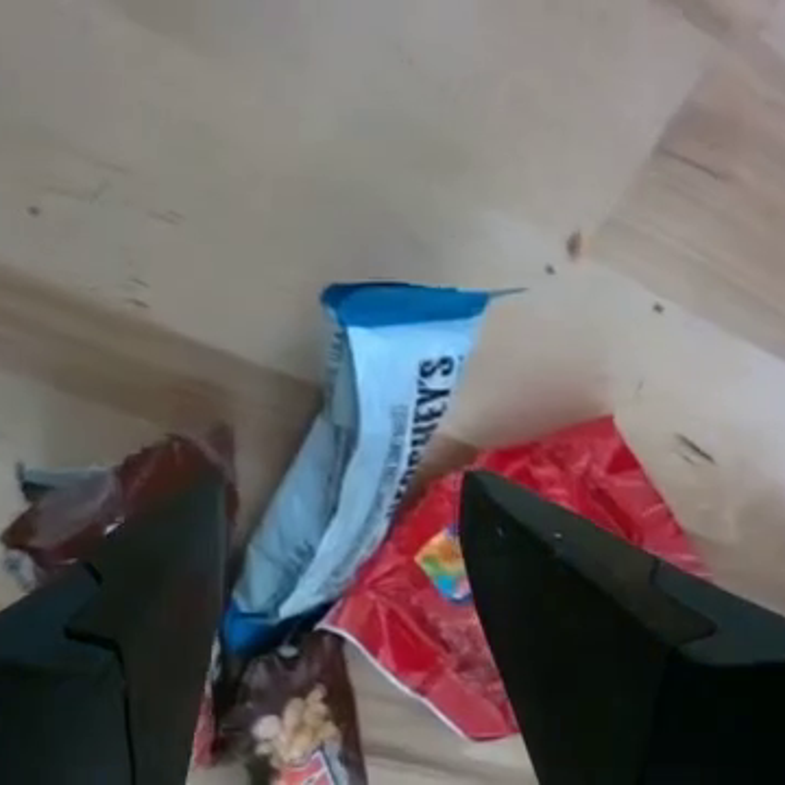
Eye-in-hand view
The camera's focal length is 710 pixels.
Along the gripper's pointing direction, the brown bar near (107, 502) lies ahead of the fingertips by 1.0cm.
Along the gripper's pointing direction, the red packet near (596, 474) lies ahead of the fingertips by 4.0cm.
Along the gripper's pointing direction, the blue-and-silver bar near (376, 445) lies ahead of the fingertips by 1.5cm.
Depth aside, aligning with the blue-and-silver bar near (376, 445) needs a move of 0.3cm right and 0.3cm up.
With respect to the gripper tips, the lateral displacement of the red packet near (596, 474) is 5.4cm right.
